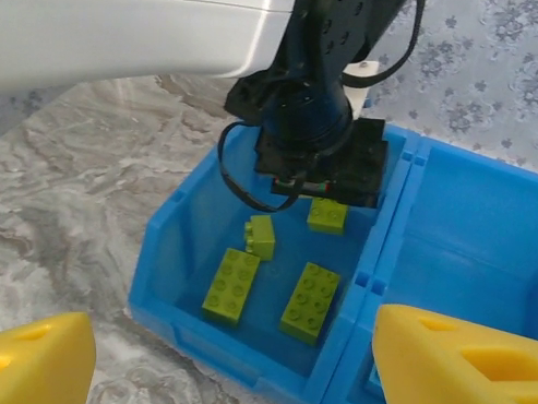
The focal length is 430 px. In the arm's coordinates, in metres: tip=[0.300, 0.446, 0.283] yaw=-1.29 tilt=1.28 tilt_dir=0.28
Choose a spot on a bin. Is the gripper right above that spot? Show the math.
Bin: at (164, 289)
Going straight down, the gripper lands: below the image
Error right in the image ≈ -0.051 m
Error up in the image ≈ 0.144 m
Image right, in the arm's axes = (cos(yaw), sin(yaw)) = (cos(-1.29), sin(-1.29)) = (0.277, -0.961)
Image up, in the arm's axes = (-sin(yaw), cos(yaw)) = (0.961, 0.277)
Move = error right × image right + error up × image up = -0.051 × (0.277, -0.961) + 0.144 × (0.961, 0.277) = (0.124, 0.089) m
Goal = tip + move = (0.300, 0.446) + (0.124, 0.089) = (0.424, 0.535) m
Distance to move = √(0.124² + 0.089²) = 0.153 m
Lined up (within 0.02 m)? 0.153 ≥ 0.02, so no
